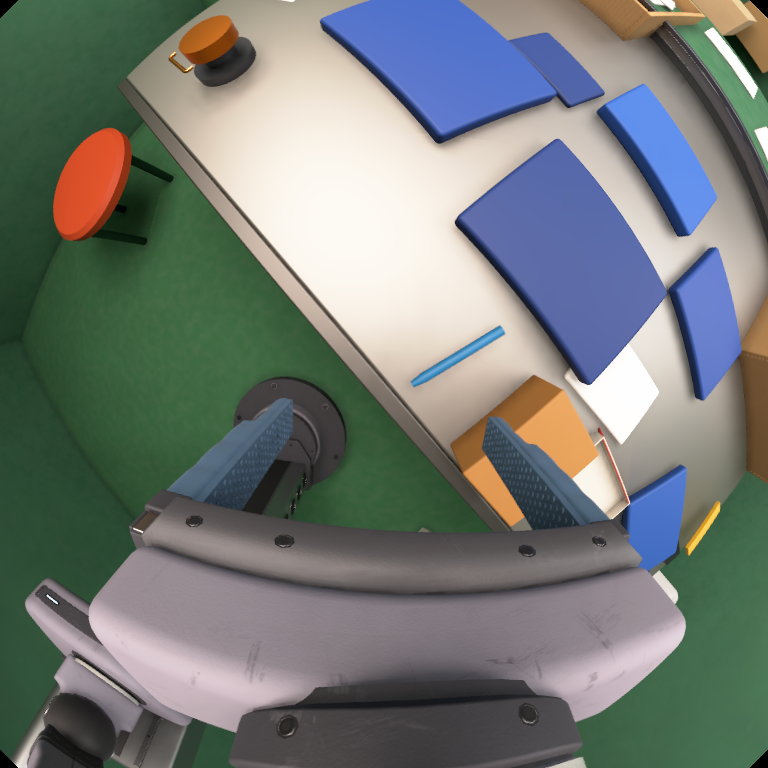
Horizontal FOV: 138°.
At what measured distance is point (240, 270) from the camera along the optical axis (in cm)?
111.5

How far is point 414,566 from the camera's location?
0.062 metres

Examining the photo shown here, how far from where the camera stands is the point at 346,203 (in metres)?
0.416

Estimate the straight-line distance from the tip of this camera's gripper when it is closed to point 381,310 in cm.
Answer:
28.3

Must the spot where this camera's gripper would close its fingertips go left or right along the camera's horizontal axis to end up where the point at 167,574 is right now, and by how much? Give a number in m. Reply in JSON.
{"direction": "left", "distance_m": 0.047}

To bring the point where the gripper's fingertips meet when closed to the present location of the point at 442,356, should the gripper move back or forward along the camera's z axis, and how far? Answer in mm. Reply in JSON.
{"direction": "forward", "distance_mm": 266}

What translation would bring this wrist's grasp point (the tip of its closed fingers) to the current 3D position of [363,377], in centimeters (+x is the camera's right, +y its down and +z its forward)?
(-3.5, -3.7, 27.4)

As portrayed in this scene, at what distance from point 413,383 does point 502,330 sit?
15.5 cm

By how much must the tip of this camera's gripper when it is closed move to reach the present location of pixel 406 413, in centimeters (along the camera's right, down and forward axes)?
(3.1, 1.9, 28.8)

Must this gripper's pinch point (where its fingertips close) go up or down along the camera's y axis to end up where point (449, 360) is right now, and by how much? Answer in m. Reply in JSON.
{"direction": "up", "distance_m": 0.061}

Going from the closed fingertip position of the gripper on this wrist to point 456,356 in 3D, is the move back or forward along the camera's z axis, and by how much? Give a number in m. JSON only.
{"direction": "forward", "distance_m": 0.250}

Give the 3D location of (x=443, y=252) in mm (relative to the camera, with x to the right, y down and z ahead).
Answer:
(87, -192, 434)

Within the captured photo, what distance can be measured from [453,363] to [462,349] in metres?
0.025

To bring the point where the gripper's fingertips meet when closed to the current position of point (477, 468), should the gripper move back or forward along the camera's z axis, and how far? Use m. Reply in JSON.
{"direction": "forward", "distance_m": 0.201}

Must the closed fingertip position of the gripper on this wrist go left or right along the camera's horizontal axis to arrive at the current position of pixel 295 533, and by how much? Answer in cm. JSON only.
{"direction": "left", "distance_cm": 2.5}

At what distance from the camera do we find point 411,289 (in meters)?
0.448

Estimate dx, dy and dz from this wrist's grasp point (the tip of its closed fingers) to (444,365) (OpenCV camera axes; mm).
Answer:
(84, -54, 253)

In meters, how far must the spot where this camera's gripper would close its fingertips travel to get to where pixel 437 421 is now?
0.304

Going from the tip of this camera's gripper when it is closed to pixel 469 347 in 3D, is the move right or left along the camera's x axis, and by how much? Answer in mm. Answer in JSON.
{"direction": "right", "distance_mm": 121}
